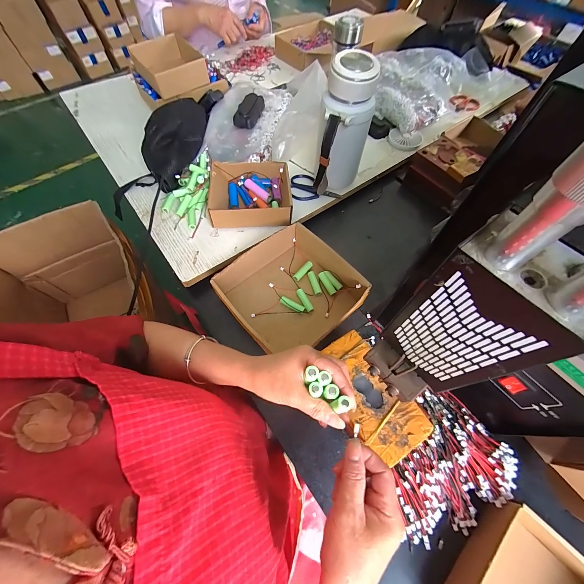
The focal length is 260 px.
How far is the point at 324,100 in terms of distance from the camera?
0.464m

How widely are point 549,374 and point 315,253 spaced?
14.37 inches

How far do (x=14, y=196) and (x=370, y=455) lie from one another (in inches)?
107.64

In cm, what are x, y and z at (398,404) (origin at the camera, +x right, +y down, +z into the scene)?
(13.2, 13.9, 31.6)

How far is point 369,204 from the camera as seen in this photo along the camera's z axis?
0.622 metres

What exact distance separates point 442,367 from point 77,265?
91.0cm

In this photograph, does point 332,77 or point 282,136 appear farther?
point 282,136

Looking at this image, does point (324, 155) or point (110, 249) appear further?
point (110, 249)

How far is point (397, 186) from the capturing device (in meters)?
0.704

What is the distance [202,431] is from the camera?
23.7 cm

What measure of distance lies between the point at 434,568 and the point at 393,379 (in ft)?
0.962

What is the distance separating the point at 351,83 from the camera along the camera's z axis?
0.416 meters

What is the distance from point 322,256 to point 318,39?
0.852 meters

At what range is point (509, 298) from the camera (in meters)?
0.118

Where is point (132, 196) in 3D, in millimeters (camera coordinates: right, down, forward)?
(-360, -215, 577)

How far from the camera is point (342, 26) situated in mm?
552

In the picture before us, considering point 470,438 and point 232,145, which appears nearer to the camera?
point 470,438

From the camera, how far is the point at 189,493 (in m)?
0.197

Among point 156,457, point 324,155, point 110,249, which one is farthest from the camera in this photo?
point 110,249

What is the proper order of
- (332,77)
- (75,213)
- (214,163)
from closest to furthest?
(332,77), (214,163), (75,213)

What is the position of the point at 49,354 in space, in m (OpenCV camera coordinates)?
(-0.193, 0.049, 0.203)

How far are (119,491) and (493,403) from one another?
447 mm

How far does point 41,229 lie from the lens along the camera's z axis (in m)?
0.588
